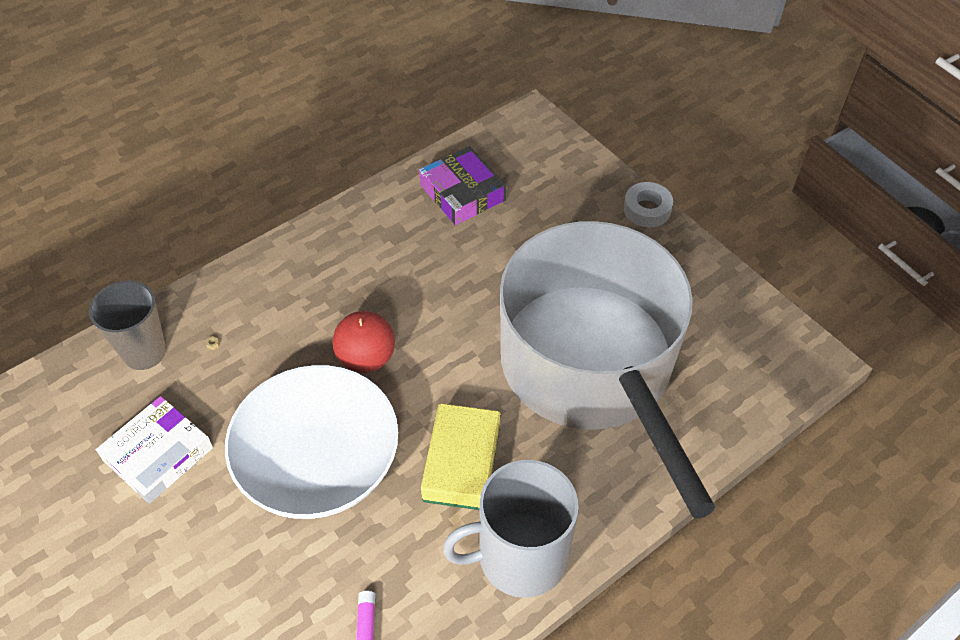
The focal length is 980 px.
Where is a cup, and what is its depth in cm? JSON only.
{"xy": [125, 313], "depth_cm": 109.3}
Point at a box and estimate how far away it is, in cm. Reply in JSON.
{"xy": [462, 185], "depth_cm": 123.0}
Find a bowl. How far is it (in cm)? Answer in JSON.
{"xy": [311, 441], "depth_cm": 104.5}
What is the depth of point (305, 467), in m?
1.03
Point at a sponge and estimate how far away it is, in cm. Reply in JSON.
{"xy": [460, 455], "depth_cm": 100.6}
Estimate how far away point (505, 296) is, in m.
1.07
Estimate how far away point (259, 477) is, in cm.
101.0
